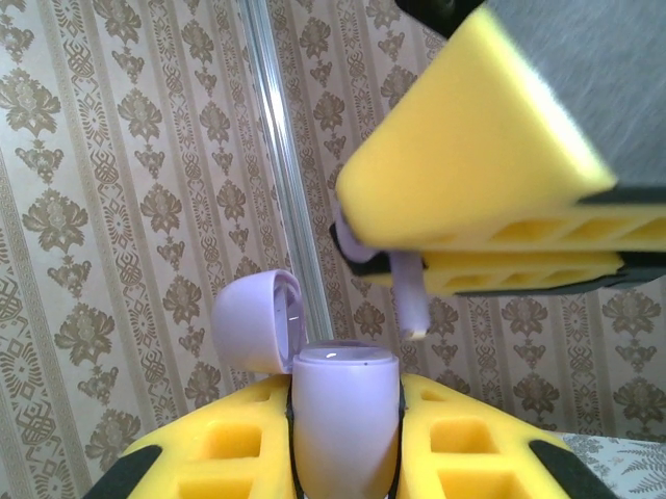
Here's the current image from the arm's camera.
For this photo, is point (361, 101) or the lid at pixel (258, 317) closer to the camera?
The lid at pixel (258, 317)
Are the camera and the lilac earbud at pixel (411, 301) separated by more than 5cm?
Yes
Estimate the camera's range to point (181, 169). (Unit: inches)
~24.4in
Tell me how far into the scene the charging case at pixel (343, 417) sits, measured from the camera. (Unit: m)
~0.067m
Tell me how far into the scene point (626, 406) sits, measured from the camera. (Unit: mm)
~596mm
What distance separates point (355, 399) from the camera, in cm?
~6.7cm
